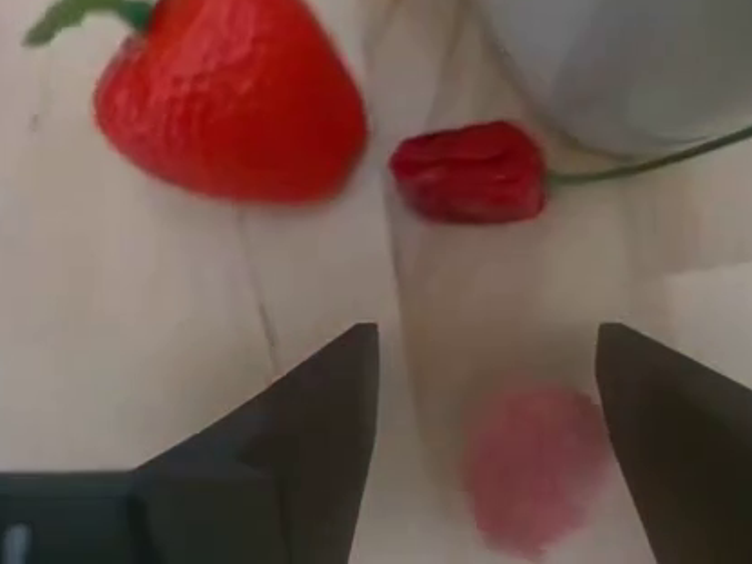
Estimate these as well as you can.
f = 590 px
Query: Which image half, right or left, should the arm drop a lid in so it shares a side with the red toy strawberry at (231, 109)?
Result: Left.
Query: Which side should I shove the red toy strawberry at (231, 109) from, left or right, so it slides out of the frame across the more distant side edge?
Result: Left.
